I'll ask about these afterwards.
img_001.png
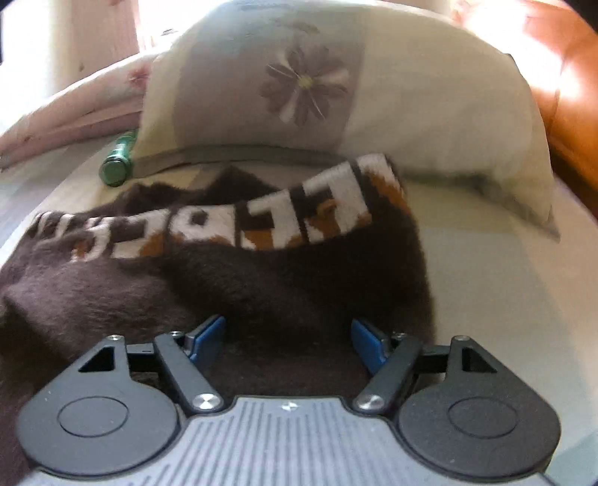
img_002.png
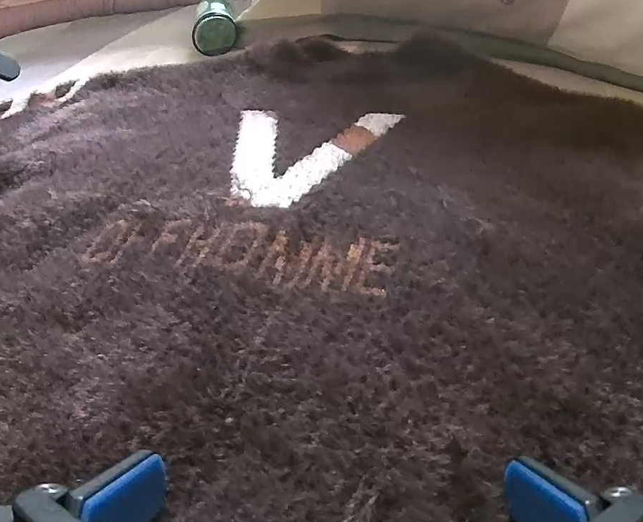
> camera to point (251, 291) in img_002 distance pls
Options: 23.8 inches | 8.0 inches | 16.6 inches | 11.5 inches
8.0 inches
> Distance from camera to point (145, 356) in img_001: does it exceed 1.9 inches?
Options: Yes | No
Yes
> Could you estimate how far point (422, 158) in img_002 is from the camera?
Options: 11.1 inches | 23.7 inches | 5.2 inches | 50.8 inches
11.1 inches
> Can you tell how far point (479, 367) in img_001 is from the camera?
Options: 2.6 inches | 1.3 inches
2.6 inches
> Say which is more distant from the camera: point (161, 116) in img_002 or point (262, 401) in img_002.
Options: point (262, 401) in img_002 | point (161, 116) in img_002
point (161, 116) in img_002
